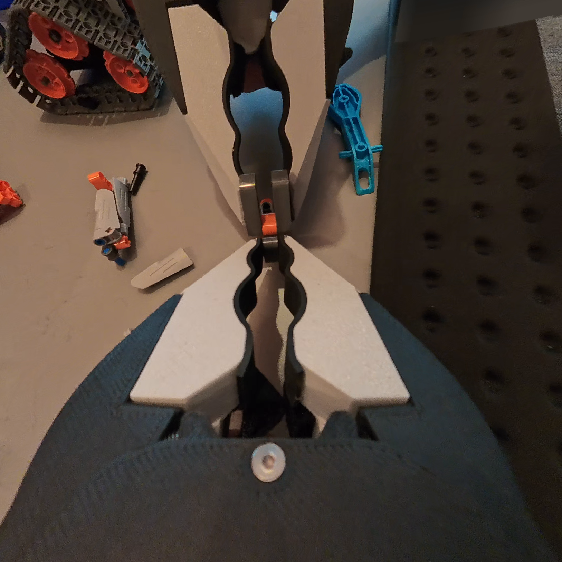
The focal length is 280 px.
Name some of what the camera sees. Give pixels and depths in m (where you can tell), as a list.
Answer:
- tracked toy vehicle (75, 56): 0.205 m
- grey-and-orange block assembly (265, 205)

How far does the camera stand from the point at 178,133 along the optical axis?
0.22 meters

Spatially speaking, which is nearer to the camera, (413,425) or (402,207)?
(413,425)

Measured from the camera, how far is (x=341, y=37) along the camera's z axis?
4.83 inches

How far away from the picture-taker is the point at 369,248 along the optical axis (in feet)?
0.56

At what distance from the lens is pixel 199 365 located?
7.1cm

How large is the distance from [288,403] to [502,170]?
17.3 cm

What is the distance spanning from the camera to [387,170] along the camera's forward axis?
173 millimetres

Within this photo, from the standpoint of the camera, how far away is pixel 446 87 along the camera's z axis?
0.18m

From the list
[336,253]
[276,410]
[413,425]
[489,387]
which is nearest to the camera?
[413,425]

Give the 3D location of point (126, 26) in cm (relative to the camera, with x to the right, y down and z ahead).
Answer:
(-11.8, -19.6, 19.9)

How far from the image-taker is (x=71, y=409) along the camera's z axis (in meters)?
0.06

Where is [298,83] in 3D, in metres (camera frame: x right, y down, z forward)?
(0.008, -0.095, 0.129)

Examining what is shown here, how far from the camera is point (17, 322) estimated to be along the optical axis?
0.18 m

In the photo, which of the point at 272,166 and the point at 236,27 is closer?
the point at 236,27

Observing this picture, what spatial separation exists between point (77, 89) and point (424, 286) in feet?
1.09

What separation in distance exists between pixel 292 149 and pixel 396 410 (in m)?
0.12

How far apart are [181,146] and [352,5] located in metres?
0.15
